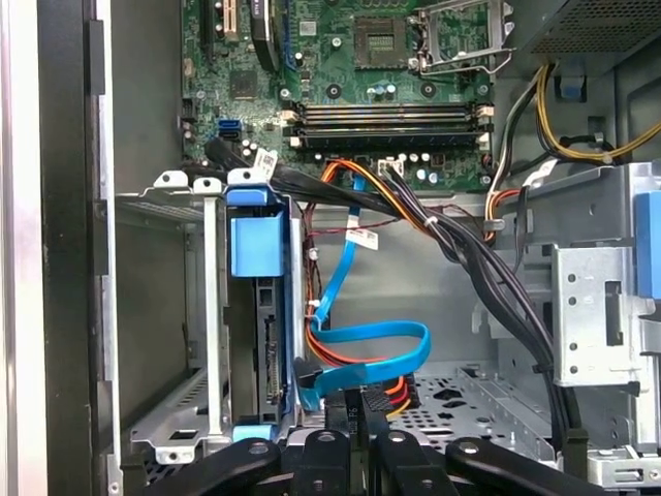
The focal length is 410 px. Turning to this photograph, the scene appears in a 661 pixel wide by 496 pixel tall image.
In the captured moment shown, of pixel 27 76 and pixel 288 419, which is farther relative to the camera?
pixel 27 76

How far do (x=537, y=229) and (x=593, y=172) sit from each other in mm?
70

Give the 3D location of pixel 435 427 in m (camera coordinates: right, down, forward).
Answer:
(0.062, 0.101, 0.236)

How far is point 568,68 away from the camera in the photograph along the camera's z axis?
0.320 metres

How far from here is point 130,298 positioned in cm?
23.3

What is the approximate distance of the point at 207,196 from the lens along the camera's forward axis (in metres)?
0.186

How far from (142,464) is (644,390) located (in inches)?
8.69

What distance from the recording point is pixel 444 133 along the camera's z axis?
291 mm

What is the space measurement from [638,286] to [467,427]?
0.382ft

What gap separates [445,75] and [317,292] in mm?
201

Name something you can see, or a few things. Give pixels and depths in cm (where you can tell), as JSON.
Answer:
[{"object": "disk", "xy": [268, 352], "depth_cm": 18.8}, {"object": "black connector", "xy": [360, 406]}, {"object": "blue flat cable", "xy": [364, 332]}]

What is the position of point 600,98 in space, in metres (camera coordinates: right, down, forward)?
(0.224, -0.127, 0.334)

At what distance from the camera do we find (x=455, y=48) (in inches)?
12.70

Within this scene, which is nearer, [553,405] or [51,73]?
[51,73]

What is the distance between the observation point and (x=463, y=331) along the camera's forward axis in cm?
34.0

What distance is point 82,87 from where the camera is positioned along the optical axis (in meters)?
0.166

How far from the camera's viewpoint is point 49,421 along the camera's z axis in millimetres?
166

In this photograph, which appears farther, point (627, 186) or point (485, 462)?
point (627, 186)
